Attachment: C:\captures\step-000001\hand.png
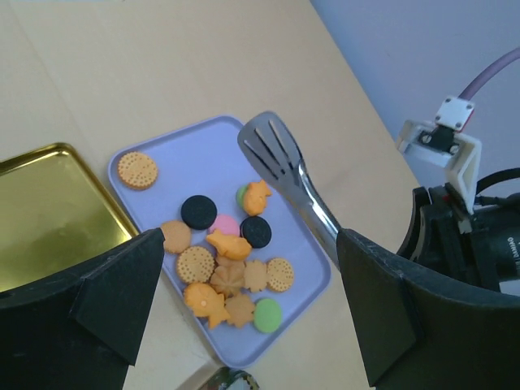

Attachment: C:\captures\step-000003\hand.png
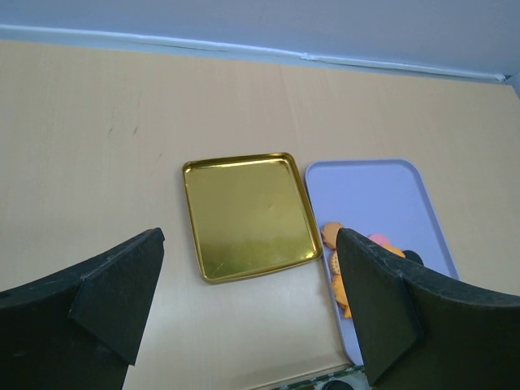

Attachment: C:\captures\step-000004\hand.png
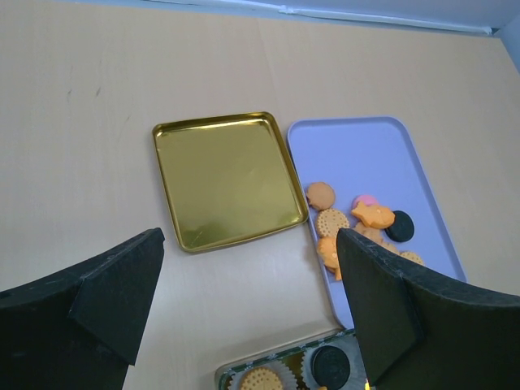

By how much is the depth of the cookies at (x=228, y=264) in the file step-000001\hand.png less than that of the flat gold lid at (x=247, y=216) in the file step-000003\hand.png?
0.064m
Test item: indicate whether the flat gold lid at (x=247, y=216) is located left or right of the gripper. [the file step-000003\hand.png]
Left
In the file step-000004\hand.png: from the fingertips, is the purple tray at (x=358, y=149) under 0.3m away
Nope
